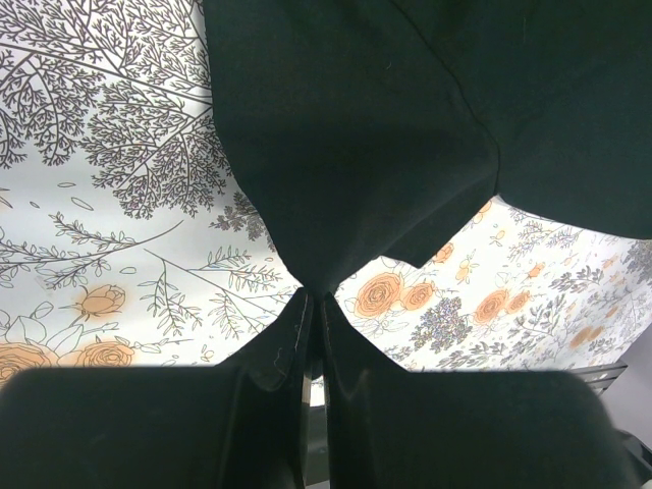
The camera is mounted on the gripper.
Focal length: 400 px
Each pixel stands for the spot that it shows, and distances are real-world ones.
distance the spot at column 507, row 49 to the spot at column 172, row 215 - 20 centimeters
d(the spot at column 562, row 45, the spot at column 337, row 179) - 16 centimeters
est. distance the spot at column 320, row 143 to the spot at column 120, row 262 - 11 centimeters
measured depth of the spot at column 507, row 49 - 21 centimeters
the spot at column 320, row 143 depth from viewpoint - 20 centimeters
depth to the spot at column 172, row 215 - 18 centimeters
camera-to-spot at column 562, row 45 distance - 23 centimeters
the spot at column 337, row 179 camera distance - 21 centimeters
